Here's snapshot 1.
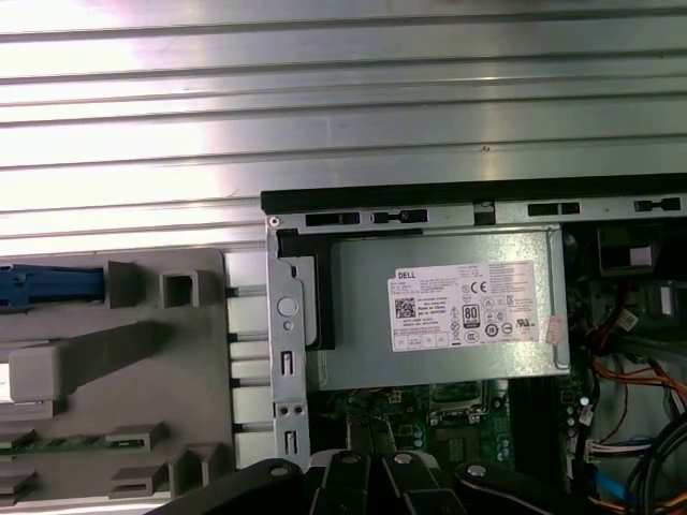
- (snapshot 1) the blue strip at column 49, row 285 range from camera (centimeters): 27
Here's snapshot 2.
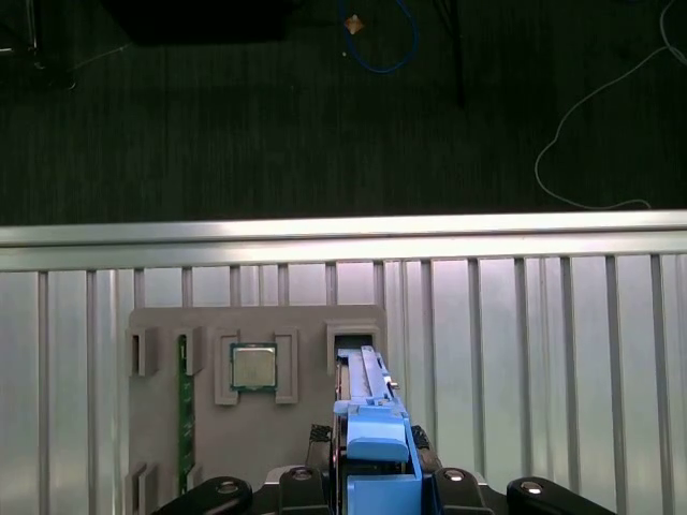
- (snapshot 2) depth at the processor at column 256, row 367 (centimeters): 33
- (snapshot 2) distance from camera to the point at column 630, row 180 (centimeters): 121
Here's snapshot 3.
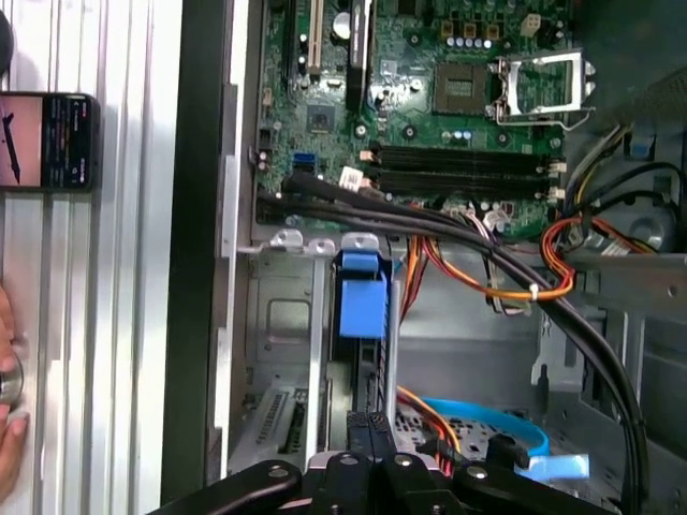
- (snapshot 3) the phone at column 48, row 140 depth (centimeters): 34
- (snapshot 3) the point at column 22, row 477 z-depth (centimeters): 35
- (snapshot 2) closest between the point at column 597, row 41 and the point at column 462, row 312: point at column 462, row 312
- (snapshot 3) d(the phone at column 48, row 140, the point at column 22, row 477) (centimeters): 28
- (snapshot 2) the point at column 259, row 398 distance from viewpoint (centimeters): 34
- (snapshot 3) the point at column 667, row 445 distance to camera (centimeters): 28
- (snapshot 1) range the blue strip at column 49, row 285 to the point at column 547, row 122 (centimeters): 42
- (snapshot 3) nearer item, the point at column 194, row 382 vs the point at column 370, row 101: point at column 194, row 382
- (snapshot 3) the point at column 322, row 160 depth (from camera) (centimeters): 34
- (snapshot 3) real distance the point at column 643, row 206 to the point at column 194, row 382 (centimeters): 37
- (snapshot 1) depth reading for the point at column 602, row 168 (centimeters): 38
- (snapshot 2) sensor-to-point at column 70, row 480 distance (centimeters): 34
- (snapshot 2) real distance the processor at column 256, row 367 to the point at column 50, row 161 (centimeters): 117
